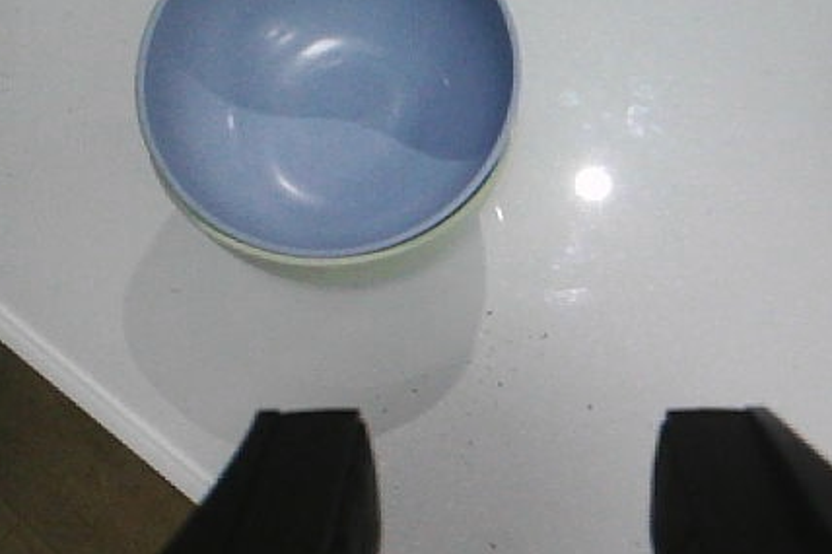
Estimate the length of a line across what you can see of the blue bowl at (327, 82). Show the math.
True span ≈ 13.2 cm
Opposite edges: (138, 81), (514, 81)
Span in the image = 514 - 138 = 376 px
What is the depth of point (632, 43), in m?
0.446
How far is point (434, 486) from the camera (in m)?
0.342
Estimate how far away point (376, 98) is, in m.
0.389
